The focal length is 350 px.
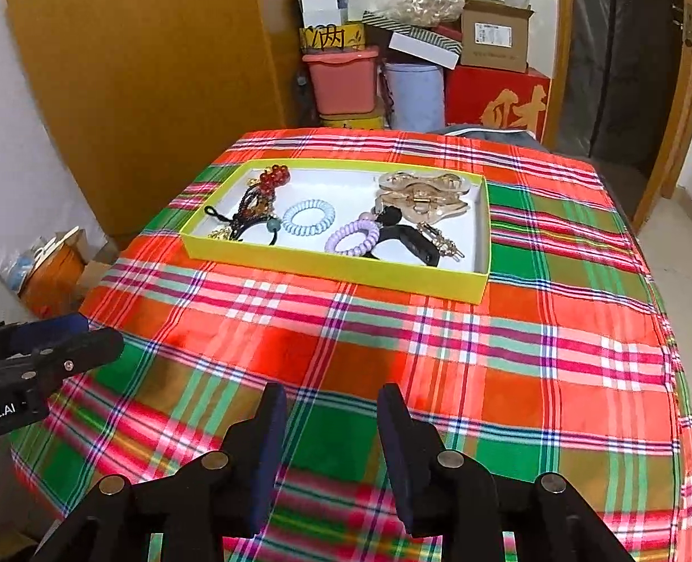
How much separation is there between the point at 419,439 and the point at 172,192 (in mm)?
1100

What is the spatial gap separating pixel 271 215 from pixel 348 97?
806 mm

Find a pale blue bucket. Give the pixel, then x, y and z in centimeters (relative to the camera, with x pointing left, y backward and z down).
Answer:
(414, 97), at (-22.1, -98.3, -58.4)

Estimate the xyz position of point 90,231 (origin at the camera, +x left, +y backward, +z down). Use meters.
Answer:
(0.952, -1.043, -0.208)

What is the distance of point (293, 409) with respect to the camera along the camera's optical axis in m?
0.21

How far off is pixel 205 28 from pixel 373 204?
26.33 inches

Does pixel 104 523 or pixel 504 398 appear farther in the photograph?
pixel 504 398

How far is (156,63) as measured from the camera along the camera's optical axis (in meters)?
0.66

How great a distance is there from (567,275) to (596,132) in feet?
5.79

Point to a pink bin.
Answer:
(343,80)

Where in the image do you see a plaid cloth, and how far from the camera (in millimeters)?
(445, 357), 230 millimeters

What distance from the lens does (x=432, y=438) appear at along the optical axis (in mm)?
88

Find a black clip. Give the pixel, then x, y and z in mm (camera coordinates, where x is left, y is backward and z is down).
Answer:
(411, 247), at (-57, -297, -29)

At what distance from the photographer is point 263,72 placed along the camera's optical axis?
0.70 metres

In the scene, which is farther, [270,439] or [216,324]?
[216,324]

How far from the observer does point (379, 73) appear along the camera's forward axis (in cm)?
98.0

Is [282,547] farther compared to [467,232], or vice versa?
[467,232]

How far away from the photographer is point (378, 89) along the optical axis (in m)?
1.02

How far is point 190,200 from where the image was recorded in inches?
16.17

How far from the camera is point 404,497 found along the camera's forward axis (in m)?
0.07

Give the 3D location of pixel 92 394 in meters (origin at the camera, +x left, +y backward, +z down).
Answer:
(0.213, -0.224, 0.092)

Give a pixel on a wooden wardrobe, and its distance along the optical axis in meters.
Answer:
(134,52), 0.623 meters

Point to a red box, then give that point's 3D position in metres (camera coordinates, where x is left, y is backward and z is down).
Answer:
(499,97), at (-0.537, -1.010, -0.646)
